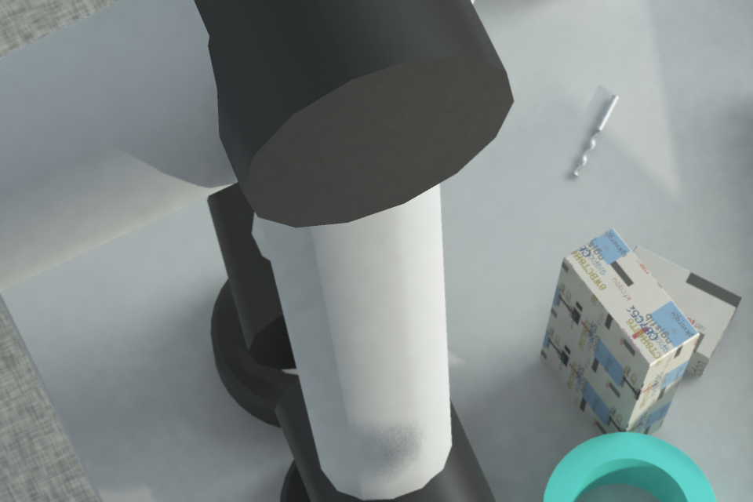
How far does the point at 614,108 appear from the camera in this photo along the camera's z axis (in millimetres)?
1378

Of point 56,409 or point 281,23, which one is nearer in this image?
point 281,23

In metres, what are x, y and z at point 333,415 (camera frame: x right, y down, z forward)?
(-0.022, 0.084, 0.961)

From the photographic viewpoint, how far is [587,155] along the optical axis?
1361mm

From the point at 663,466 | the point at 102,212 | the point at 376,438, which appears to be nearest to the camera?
the point at 102,212

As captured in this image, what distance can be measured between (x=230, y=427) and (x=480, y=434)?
6.63 inches

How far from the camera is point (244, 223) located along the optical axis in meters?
1.14

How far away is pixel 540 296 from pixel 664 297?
0.18m

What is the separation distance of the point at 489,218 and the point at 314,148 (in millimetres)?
703

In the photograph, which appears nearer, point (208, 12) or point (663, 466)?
point (208, 12)

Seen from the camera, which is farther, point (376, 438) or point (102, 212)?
point (376, 438)

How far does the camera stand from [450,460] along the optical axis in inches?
42.84

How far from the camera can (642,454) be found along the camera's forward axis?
1.21 m

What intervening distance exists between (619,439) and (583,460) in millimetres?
28

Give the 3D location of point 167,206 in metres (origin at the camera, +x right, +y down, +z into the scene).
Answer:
(-0.077, -0.016, 0.688)

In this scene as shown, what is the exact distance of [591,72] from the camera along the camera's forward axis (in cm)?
139.6

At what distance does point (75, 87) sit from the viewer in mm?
662

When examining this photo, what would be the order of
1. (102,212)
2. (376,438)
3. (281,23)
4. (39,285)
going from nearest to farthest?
(281,23) → (102,212) → (376,438) → (39,285)

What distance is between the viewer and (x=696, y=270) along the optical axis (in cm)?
132.4

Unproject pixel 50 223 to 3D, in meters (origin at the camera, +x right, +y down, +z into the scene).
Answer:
(-0.117, -0.010, 0.675)

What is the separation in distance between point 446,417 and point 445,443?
0.109 ft

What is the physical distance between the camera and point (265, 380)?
124.3 cm

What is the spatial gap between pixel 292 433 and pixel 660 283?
304 mm
